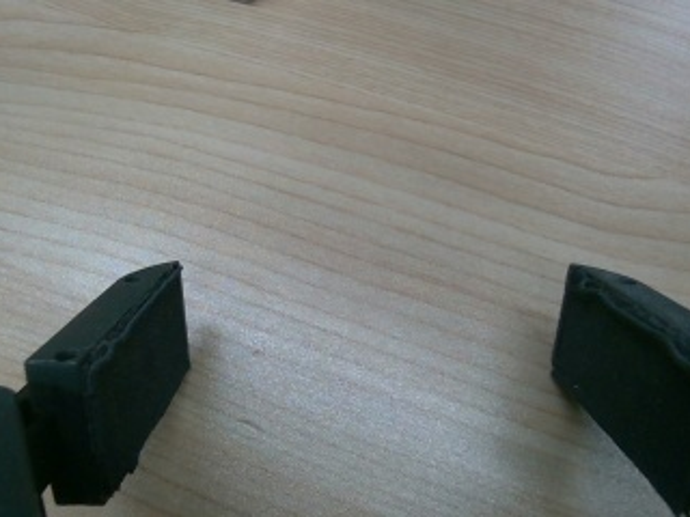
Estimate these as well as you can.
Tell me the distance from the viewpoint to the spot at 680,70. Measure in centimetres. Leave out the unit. 14.6
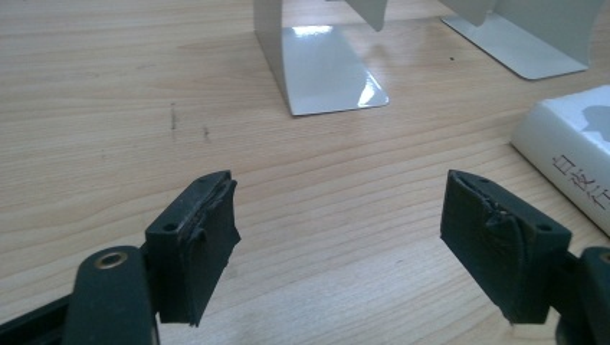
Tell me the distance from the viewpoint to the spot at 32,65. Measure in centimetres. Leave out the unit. 24.3
